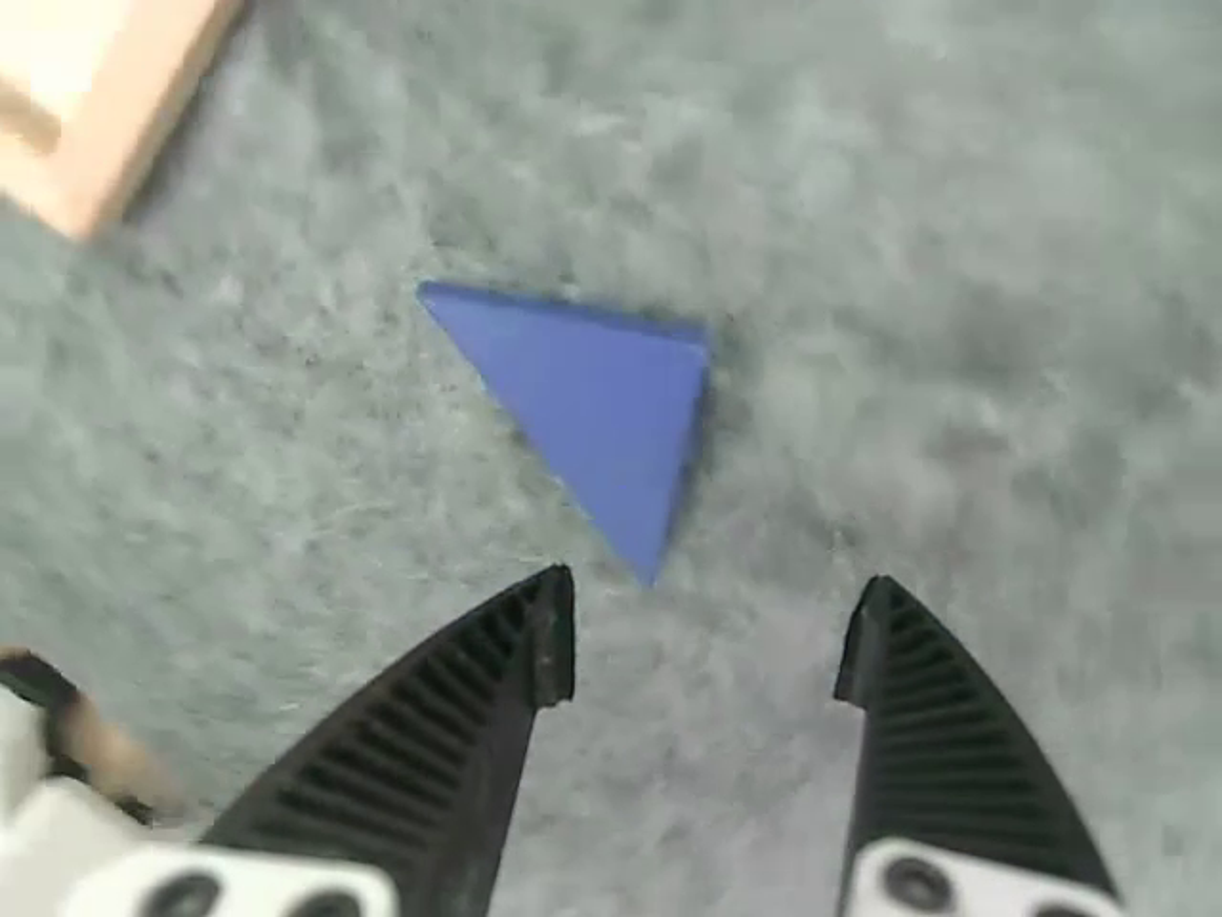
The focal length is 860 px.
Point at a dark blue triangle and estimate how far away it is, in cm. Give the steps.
Location: (594, 392)
Opposite edges: (527, 440), (680, 320)
Apparent size = sqrt((680 - 527)^2 + (440 - 320)^2) = 194 px
True size: about 3.4 cm
Depth = focal length * true size / apparent size = 860 * 3.4 / 194 = 15.1 cm
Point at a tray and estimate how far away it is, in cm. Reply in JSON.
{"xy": [96, 96], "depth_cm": 12.8}
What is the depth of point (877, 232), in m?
0.141
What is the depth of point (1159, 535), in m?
0.162
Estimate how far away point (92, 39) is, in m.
0.130
